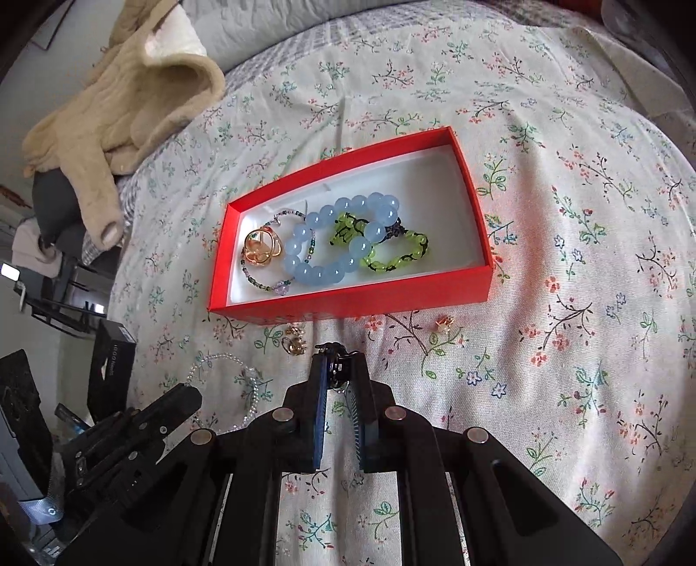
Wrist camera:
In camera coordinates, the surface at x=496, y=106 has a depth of 17.3 cm.
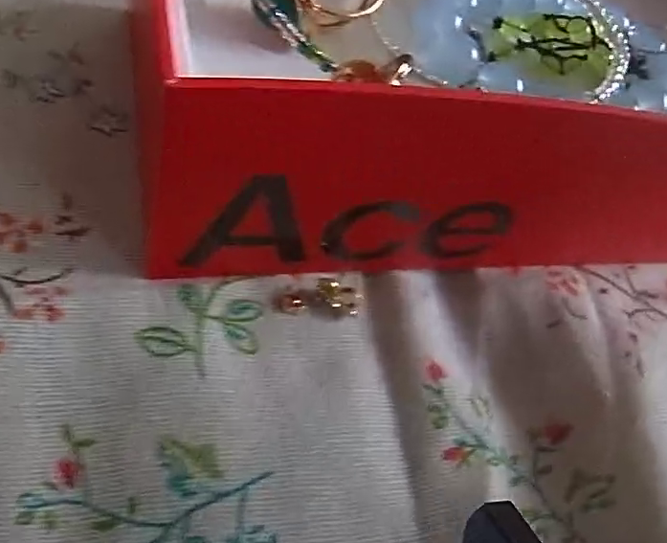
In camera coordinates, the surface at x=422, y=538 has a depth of 13.1 cm.
